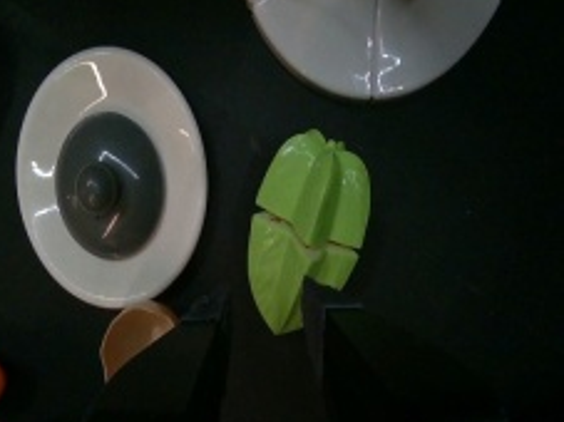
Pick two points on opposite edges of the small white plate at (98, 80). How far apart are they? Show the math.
Real span ≈ 10.2 cm
Opposite edges: (18, 177), (204, 177)
Span in pixels = 204 − 18 = 186 px
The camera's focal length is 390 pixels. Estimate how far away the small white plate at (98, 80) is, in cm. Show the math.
Distance from the camera = focal length × real span / span in pixels = 390 × 10.2 / 186 = 21.4 cm
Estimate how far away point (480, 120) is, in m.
0.20
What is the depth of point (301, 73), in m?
0.20
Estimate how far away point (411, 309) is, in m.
0.21
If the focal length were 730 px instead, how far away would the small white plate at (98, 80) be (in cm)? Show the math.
Distance from the camera = focal length × real span / span in pixels = 730 × 10.2 / 186 = 40.0 cm
